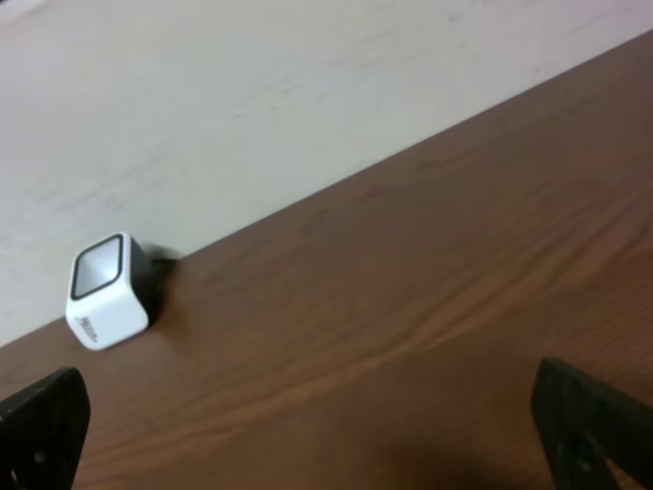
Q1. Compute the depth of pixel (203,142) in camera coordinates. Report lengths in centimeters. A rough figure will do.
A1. Its depth is about 55 centimeters.

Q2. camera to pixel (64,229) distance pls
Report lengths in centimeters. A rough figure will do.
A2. Depth: 57 centimeters.

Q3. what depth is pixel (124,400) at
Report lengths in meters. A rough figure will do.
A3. Approximately 0.41 meters.

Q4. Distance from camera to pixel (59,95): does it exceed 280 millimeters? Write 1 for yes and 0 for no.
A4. 1

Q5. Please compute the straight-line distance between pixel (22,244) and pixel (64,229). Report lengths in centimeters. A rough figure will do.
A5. It comes to 6 centimeters.

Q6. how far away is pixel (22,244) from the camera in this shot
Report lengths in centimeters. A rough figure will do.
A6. I'd say 57 centimeters.

